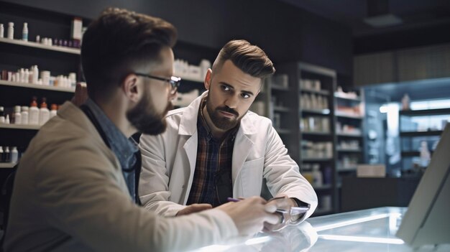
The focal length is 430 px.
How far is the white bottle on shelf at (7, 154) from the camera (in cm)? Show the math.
Opposite edges: (7, 146), (7, 162)
True size ≈ 14.6 cm
Size in pixels = 162 - 146 = 16 px
Depth = focal length · true size / size in pixels = 430 · 14.6 / 16 = 392.4 cm
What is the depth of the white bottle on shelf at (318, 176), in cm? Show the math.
Opposite edges: (315, 163), (319, 187)
True size ≈ 37.9 cm
Size in pixels = √((319 - 315)² + (187 - 163)²) = 24 px
Depth = focal length · true size / size in pixels = 430 · 37.9 / 24 = 679.0 cm
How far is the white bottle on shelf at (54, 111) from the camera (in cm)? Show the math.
Opposite edges: (54, 103), (51, 117)
True size ≈ 13.7 cm
Size in pixels = √((54 - 51)² + (117 - 103)²) = 14 px
Depth = focal length · true size / size in pixels = 430 · 13.7 / 14 = 420.8 cm
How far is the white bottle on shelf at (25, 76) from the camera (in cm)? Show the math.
Opposite edges: (26, 68), (25, 83)
True size ≈ 13.2 cm
Size in pixels = √((26 - 25)² + (83 - 68)²) = 15 px
Depth = focal length · true size / size in pixels = 430 · 13.2 / 15 = 378.4 cm
